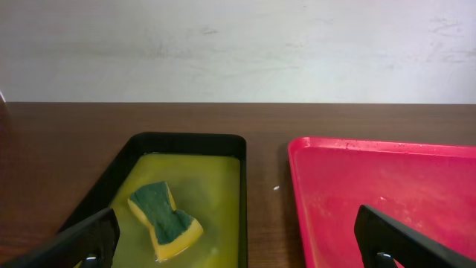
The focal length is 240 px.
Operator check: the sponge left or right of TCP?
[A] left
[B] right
[A]
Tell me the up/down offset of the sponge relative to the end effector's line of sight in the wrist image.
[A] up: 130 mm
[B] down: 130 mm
[B]
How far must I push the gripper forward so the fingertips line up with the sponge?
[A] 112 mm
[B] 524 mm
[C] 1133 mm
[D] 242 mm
[A]
